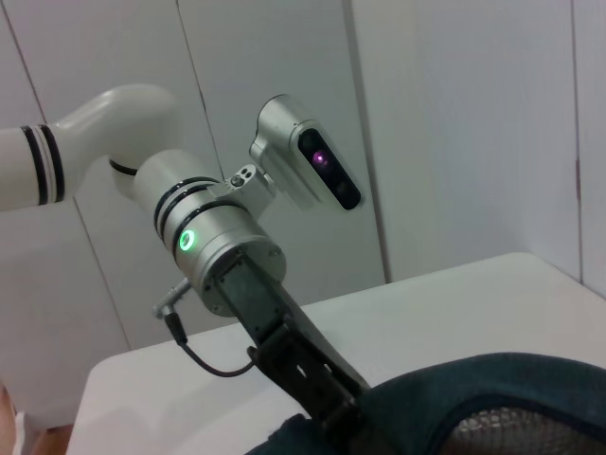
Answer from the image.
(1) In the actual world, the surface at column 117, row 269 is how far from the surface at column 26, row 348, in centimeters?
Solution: approximately 38.6 cm
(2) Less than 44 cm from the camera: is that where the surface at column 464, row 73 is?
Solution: no
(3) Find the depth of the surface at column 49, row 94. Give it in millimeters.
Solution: approximately 1343 mm
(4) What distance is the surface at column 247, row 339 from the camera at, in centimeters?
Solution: approximately 72.3 cm
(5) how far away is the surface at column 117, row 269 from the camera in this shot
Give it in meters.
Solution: approximately 1.551 m
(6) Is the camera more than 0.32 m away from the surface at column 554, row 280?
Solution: yes
